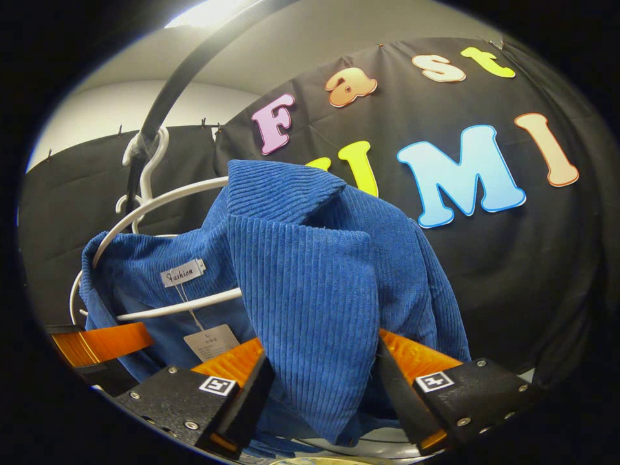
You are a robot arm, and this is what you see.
Q1. Which one is closer to the lens, pixel column 345, row 362 or pixel column 434, row 236, in this image? Answer in JSON.
A1. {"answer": "pixel column 345, row 362"}

Q2. What depth does the camera see pixel column 198, row 223 at? Give it in centimeters. Answer in JSON.
A2. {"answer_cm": 101.4}

Q3. Compute the depth of pixel column 214, row 98 in camera coordinates. Give it in centimeters. Answer in JSON.
A3. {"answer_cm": 178.9}

Q4. From the camera's point of view, is pixel column 163, row 217 more than 200 centimetres away? Answer in JSON.
A4. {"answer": false}

Q5. Is pixel column 367, row 168 in front of pixel column 233, row 242, as seen from the camera? Answer in JSON.
A5. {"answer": false}

